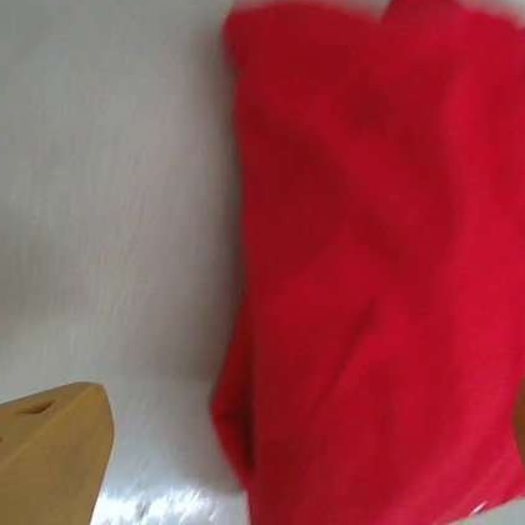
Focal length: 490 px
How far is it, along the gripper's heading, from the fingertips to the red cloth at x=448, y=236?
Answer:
Along the gripper's pointing direction, the red cloth at x=448, y=236 lies ahead of the fingertips by 41 millimetres.
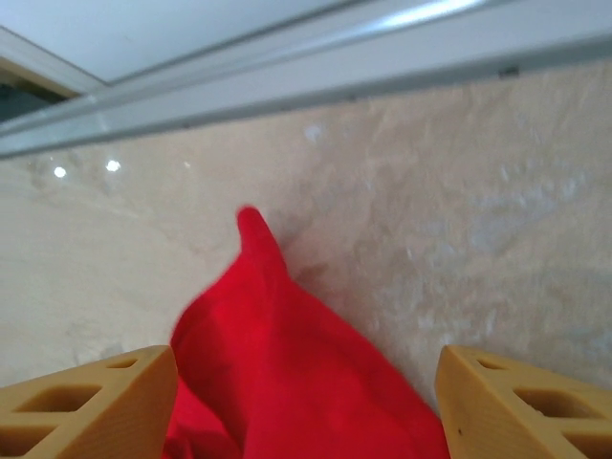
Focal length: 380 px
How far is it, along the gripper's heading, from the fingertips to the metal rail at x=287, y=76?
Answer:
Along the gripper's pointing direction, the metal rail at x=287, y=76 lies ahead of the fingertips by 107 millimetres.
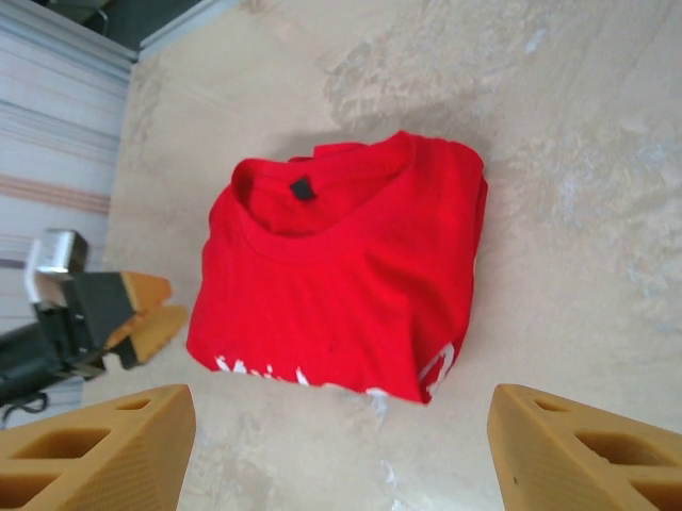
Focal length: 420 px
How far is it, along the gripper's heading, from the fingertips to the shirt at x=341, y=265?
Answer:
Along the gripper's pointing direction, the shirt at x=341, y=265 lies ahead of the fingertips by 166 millimetres.
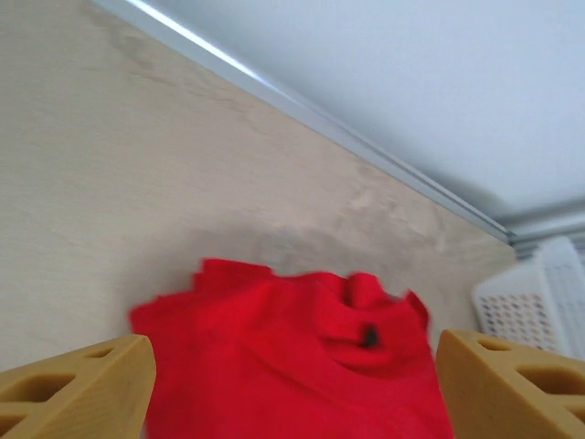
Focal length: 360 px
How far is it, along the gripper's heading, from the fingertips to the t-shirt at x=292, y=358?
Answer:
Along the gripper's pointing direction, the t-shirt at x=292, y=358 lies ahead of the fingertips by 87 millimetres.
